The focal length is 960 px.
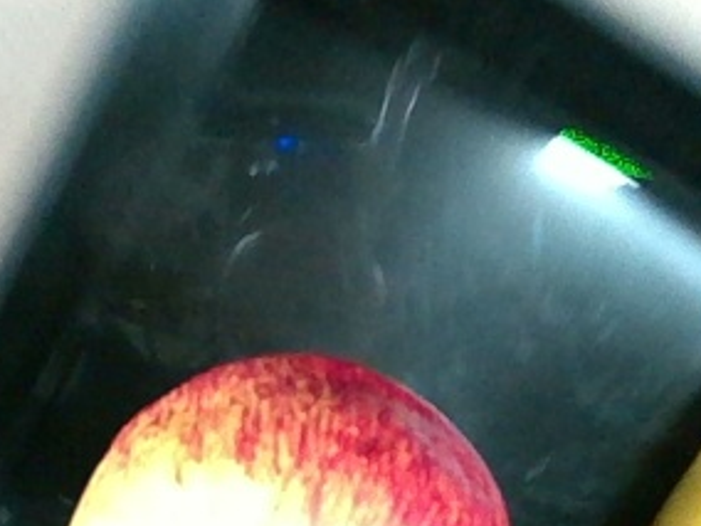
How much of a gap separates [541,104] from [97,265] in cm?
12.8

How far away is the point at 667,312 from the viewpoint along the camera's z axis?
0.274 m

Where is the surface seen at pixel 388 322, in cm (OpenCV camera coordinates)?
(1.1, 1.7, 27.0)

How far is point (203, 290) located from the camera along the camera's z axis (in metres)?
0.266

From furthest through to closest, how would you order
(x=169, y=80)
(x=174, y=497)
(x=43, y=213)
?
(x=169, y=80), (x=43, y=213), (x=174, y=497)

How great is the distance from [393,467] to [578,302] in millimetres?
157

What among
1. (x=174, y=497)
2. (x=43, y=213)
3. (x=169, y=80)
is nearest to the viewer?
(x=174, y=497)

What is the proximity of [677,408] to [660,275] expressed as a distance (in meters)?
0.040

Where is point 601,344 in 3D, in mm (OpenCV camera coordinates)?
(72, 24, 274)

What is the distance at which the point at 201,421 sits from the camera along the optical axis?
13.3cm

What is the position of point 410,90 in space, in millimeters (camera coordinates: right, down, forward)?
(16, -46, 261)

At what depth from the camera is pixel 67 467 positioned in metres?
0.272

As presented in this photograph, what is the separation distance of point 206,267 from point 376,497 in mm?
151

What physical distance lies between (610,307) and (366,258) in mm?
71

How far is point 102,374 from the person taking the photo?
0.880ft

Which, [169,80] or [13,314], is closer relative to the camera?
[13,314]

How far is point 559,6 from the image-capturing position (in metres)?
0.181

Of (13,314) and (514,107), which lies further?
(514,107)

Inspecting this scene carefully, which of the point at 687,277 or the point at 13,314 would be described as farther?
the point at 687,277

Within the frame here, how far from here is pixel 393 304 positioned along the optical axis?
269 millimetres

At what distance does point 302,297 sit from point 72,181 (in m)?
0.100

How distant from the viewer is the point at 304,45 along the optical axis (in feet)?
0.845

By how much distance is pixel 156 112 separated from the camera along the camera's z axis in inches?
10.09
